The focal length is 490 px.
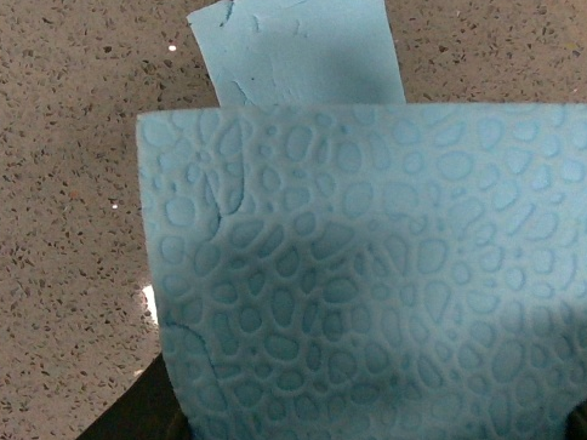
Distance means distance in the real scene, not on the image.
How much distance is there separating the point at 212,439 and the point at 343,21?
12.4 centimetres

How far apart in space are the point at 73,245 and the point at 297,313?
168 millimetres

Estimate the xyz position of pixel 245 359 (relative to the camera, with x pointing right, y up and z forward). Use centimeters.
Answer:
(-0.6, -1.7, 6.1)

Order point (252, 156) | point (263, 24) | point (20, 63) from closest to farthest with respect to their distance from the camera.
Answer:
1. point (252, 156)
2. point (263, 24)
3. point (20, 63)

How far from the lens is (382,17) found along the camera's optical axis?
0.484 ft

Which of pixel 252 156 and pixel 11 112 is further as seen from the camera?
pixel 11 112

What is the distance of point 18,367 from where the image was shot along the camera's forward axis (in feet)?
0.679

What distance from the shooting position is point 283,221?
57 millimetres

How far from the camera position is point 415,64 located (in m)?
0.202

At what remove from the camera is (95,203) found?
7.86 inches

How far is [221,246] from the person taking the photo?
58mm

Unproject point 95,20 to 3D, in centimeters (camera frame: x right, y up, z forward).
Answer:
(-7.8, 7.9, 18.9)

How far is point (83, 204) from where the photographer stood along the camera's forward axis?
199 millimetres

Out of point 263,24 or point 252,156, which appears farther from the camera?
point 263,24

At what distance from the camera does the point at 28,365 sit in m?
0.207

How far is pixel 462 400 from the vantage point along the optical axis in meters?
0.062

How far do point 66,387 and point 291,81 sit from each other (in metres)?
0.161

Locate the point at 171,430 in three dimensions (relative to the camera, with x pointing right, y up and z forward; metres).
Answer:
(-0.016, -0.027, 0.063)

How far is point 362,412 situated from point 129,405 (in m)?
0.032

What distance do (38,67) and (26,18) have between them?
0.019 meters

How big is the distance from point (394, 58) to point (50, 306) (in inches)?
6.58

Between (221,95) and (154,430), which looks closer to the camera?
(154,430)

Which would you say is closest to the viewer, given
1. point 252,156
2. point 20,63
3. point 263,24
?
point 252,156
